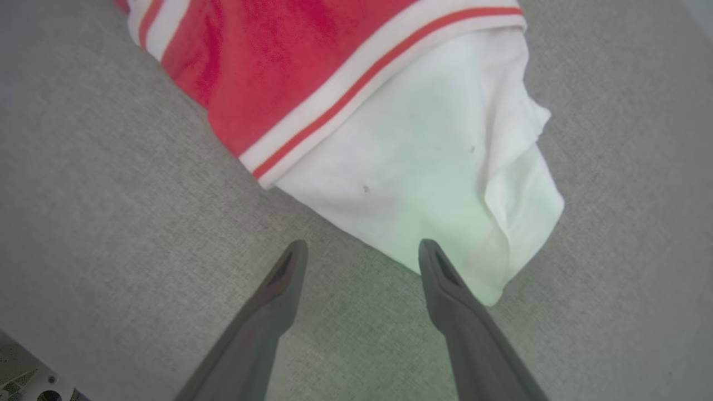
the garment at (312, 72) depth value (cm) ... 11.5
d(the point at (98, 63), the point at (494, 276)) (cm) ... 20.5
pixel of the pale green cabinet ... not in the image
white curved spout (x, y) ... white curved spout not visible
